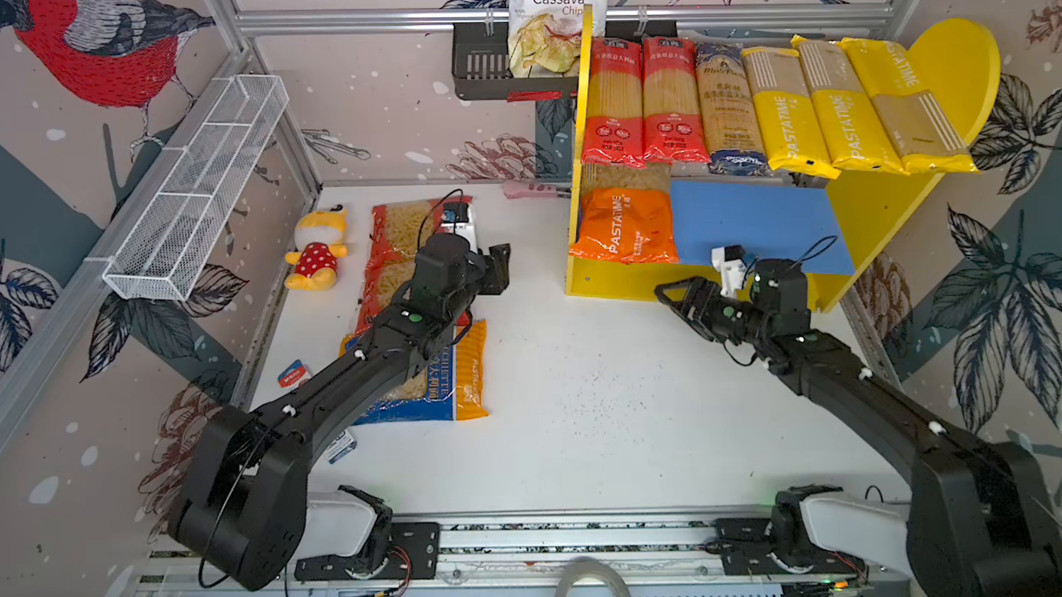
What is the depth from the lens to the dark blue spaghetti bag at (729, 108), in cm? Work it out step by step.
Edge pixels: (701, 113), (757, 103)
Actual size ~ 8.5 cm
Size in pixels = sqrt((757 - 701)**2 + (113 - 103)**2) = 57 px
Focal length ~ 510 px
Distance = focal length * actual size / size in pixels = 510 * 8.5 / 57 = 76.1 cm
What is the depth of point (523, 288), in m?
1.049
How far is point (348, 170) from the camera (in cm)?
125.2
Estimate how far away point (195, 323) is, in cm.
85.9
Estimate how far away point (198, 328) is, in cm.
87.0
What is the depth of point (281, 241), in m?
1.155
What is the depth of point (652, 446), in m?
0.845
